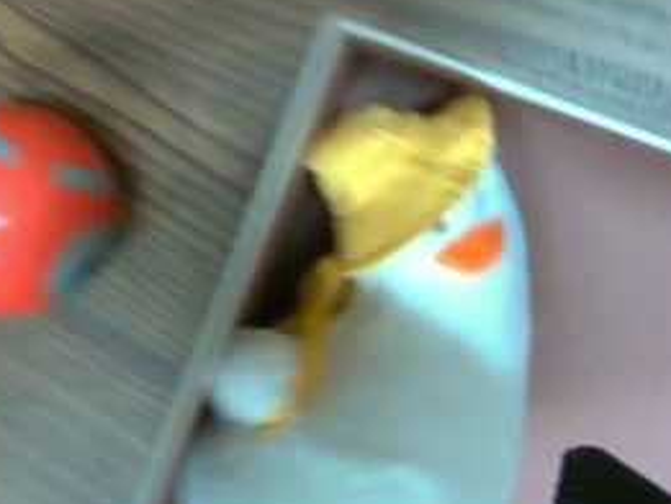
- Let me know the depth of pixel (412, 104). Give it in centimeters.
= 23.6
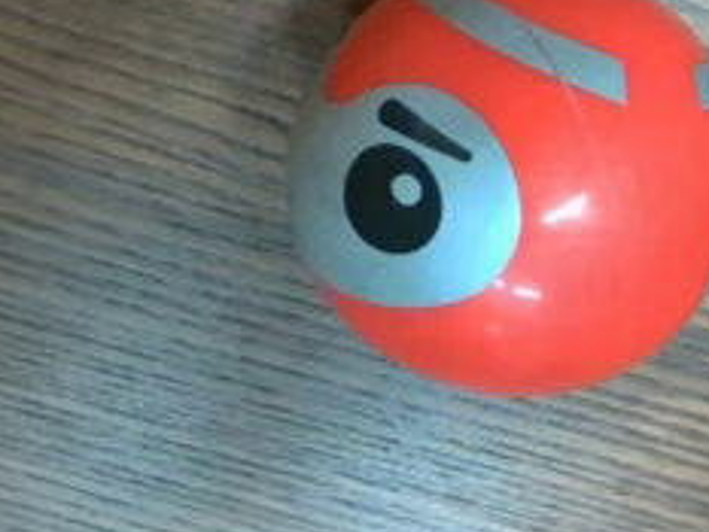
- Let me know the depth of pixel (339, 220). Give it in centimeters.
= 11.7
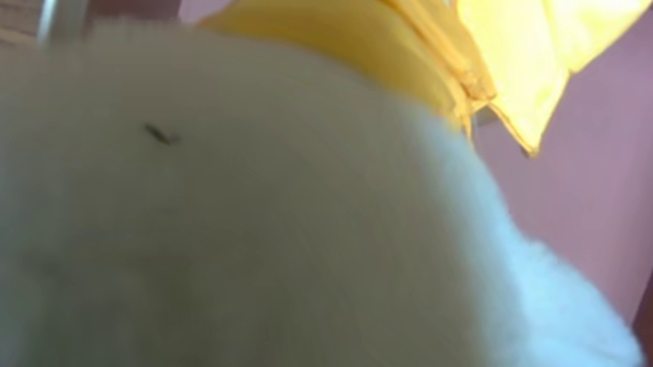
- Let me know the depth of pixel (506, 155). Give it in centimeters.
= 17.9
